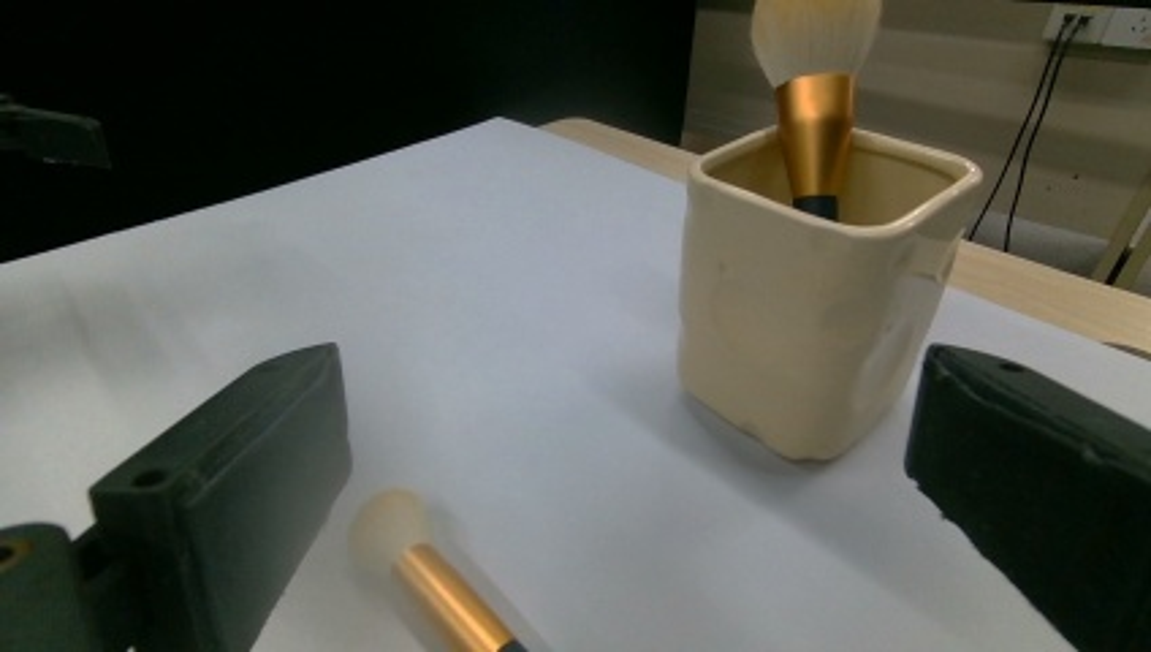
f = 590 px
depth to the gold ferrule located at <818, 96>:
223 mm
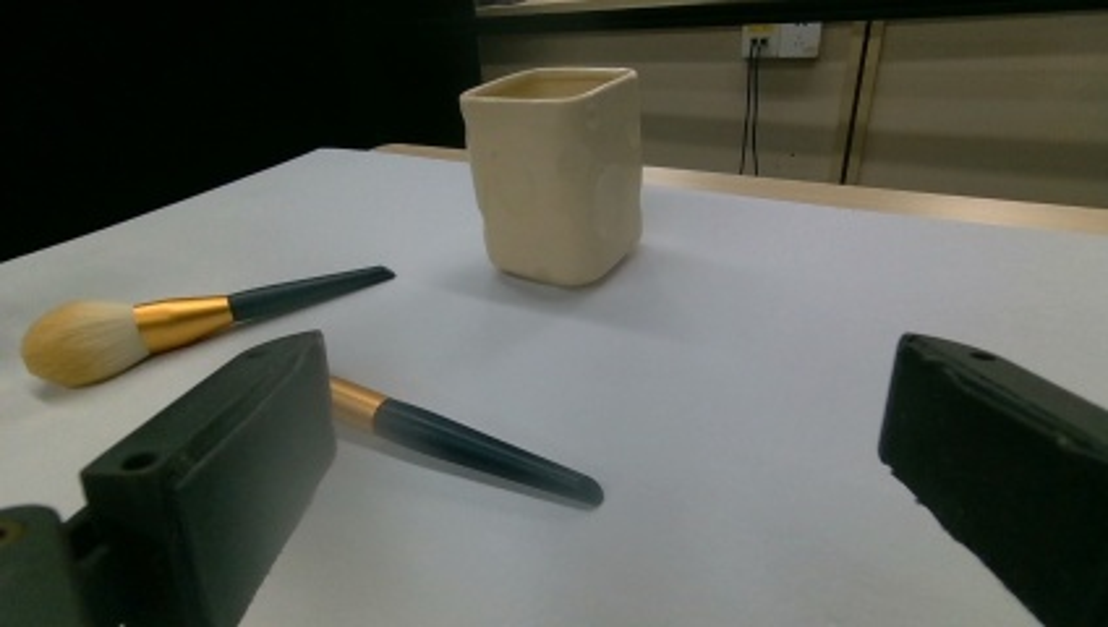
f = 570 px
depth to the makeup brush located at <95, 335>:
291 mm
